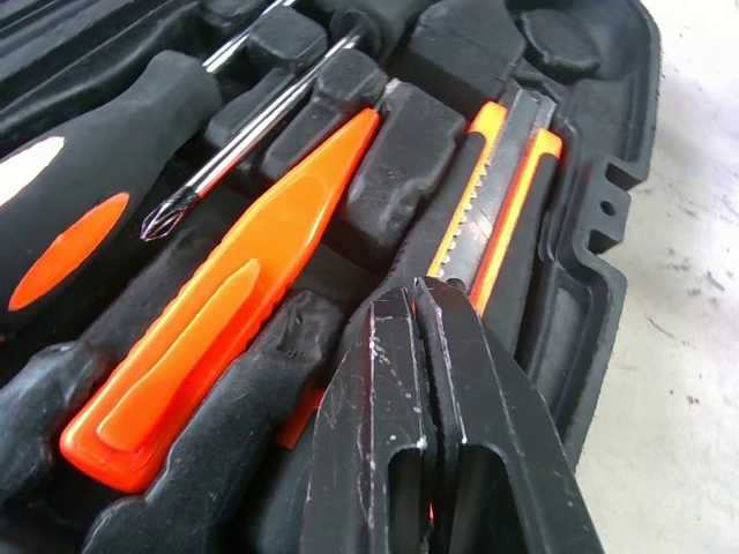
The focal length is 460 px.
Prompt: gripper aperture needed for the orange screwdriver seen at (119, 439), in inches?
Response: It measures about 0.7 in.

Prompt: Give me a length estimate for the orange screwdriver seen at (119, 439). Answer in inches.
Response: Looks like 3.9 in.

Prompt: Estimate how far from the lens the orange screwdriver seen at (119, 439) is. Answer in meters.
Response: Approximately 0.080 m.

